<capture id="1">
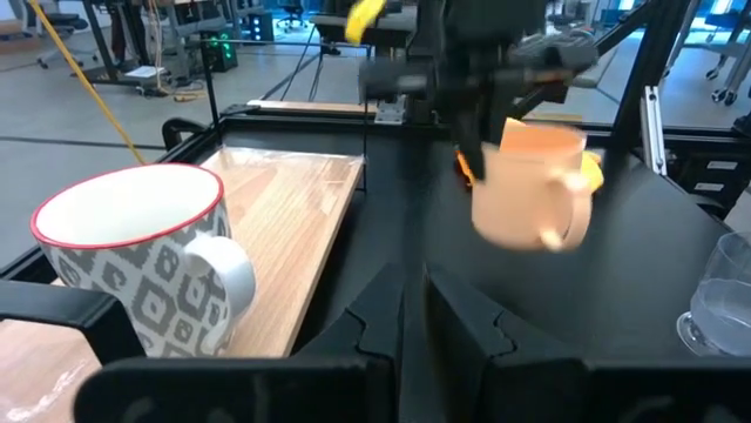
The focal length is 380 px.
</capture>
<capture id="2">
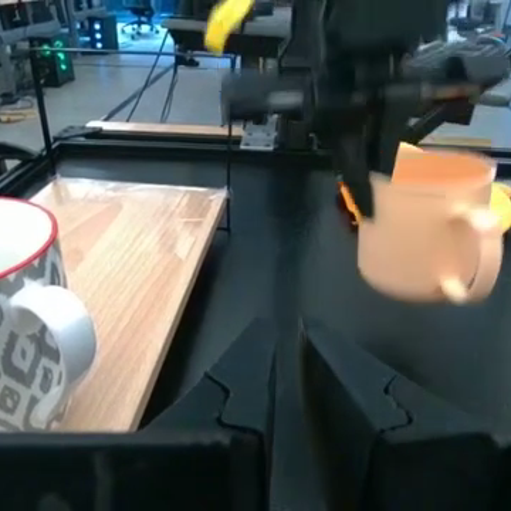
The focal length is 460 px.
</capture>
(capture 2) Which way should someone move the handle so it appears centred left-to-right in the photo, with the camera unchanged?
right

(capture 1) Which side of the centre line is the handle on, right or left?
left

